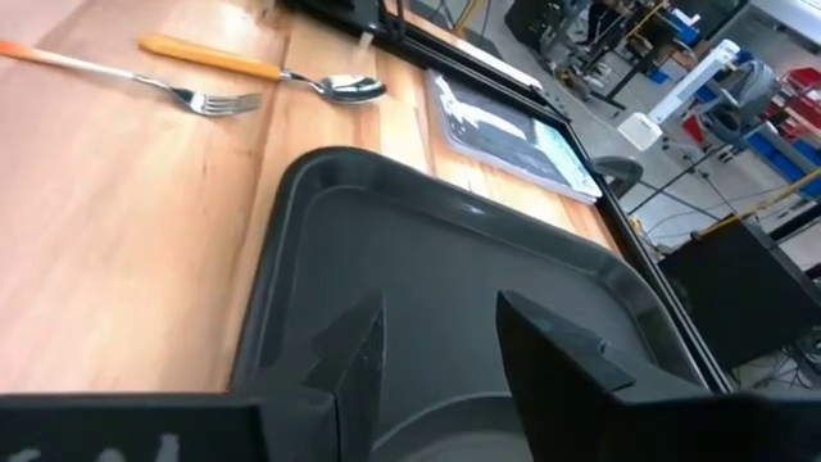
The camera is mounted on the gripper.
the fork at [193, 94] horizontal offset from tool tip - 6 inches to the left
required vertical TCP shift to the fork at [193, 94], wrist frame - 2 inches up
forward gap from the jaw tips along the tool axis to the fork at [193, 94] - 8 inches
